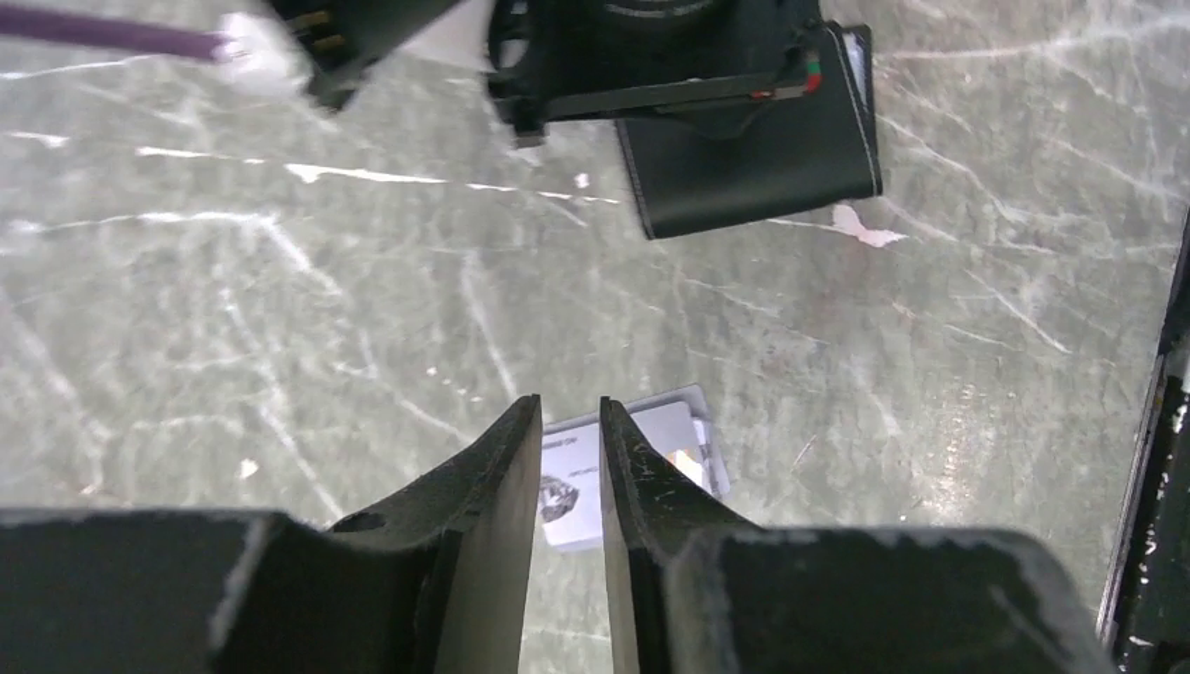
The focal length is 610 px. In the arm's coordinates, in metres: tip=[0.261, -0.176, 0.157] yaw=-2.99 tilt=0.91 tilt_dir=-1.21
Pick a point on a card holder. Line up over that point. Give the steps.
Card holder: at (799, 164)
Spot straight below the gripper: (663, 374)
Gap right in the picture: about 0.062 m
Gap up in the picture: about 0.094 m
Picture right, in the arm's axes = (cos(yaw), sin(yaw)) = (cos(-2.99), sin(-2.99)) = (-0.989, -0.151)
Picture up, in the arm's axes = (-sin(yaw), cos(yaw)) = (0.151, -0.989)
Move = gap right * picture right + gap up * picture up = 0.062 * (-0.989, -0.151) + 0.094 * (0.151, -0.989) = (-0.047, -0.102) m
Goal = tip + move = (0.261, -0.176) + (-0.047, -0.102) = (0.214, -0.278) m
Length of the move = sqrt((-0.047)^2 + (-0.102)^2) = 0.112 m
Lined up before moving (within 0.02 m)? 0.112 >= 0.02, so no
